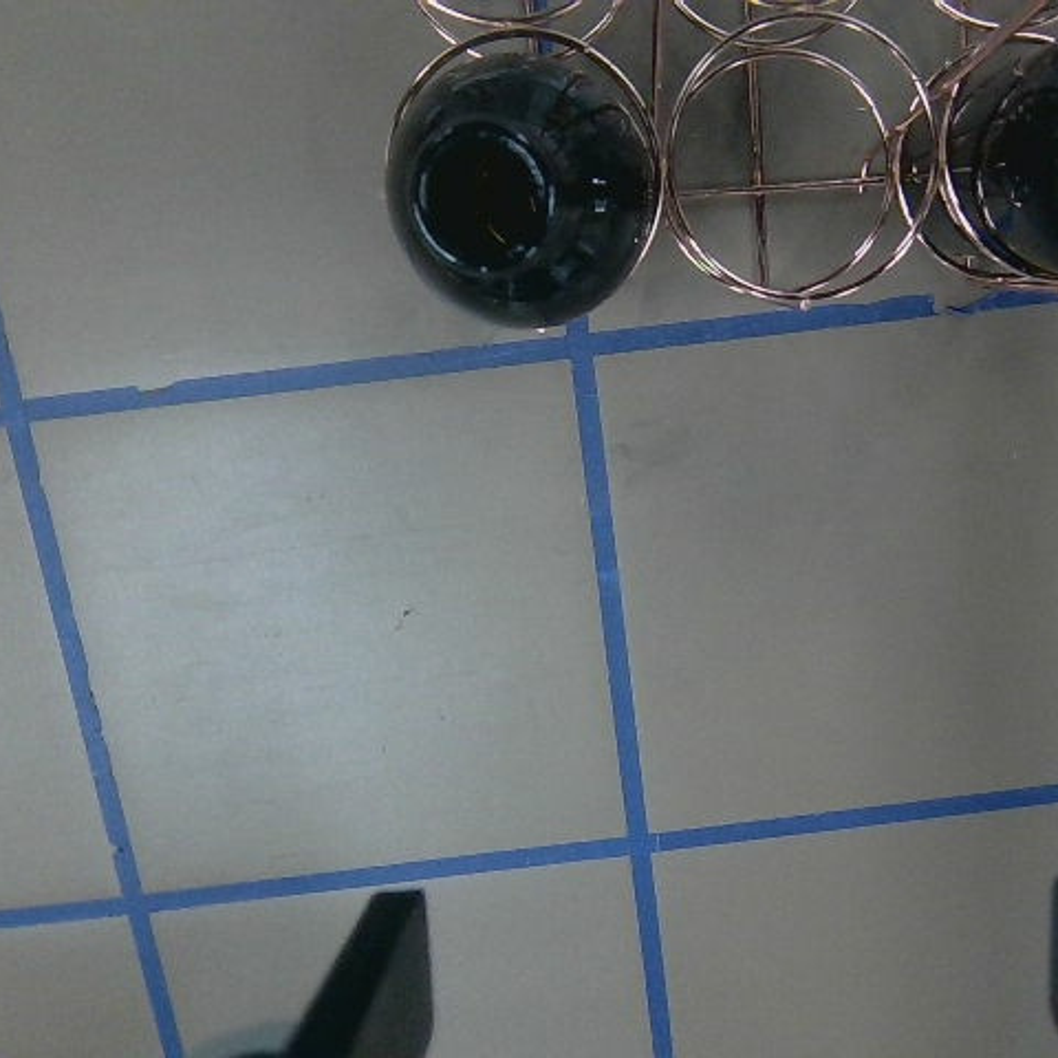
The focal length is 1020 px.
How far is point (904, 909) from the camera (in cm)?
50.6
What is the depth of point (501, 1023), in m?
0.512
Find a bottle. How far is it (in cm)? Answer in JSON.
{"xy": [523, 166], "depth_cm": 17.9}
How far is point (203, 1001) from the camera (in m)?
0.503
